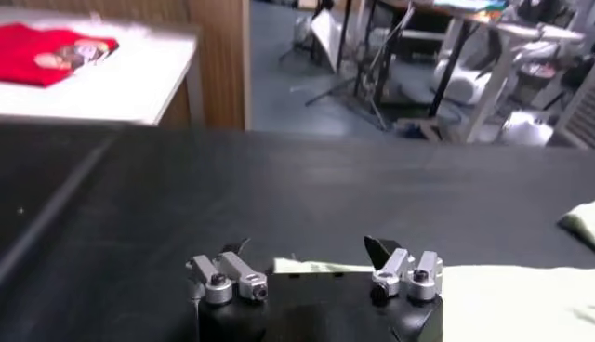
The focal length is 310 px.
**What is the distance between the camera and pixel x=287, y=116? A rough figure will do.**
That's 2.1 m.

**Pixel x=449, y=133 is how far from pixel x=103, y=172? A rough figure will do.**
Somewhere around 2.2 m.

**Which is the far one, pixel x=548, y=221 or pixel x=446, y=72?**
Pixel x=446, y=72 is farther.

